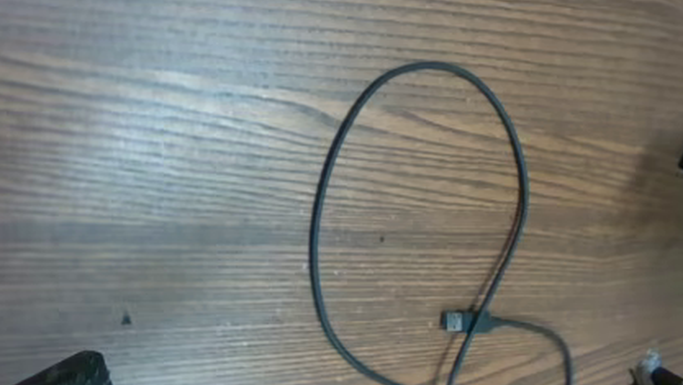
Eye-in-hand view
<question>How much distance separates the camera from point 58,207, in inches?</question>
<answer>Around 9.6in</answer>
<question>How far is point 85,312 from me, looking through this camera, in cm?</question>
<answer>Around 25.2cm</answer>
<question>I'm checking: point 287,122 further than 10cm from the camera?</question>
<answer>Yep</answer>
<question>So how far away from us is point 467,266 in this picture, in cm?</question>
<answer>Around 35.0cm</answer>
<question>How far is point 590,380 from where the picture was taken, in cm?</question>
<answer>Around 41.5cm</answer>
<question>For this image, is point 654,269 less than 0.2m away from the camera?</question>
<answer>Nope</answer>
